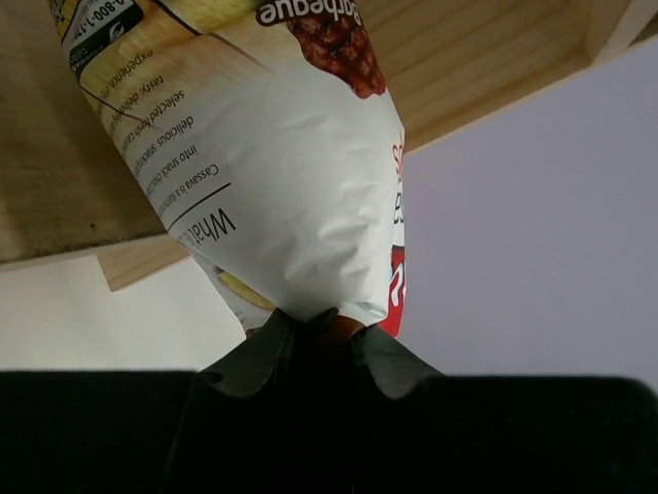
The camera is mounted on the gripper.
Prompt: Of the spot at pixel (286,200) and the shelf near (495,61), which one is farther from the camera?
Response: The shelf near (495,61).

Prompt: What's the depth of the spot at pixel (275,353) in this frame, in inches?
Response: Roughly 3 in.

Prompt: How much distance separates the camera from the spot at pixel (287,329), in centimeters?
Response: Roughly 10 cm.

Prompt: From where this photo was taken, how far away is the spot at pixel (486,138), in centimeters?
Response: Roughly 59 cm.

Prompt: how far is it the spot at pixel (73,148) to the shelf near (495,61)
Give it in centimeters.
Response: Roughly 21 cm.

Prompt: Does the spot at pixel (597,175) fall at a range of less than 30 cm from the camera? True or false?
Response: False.

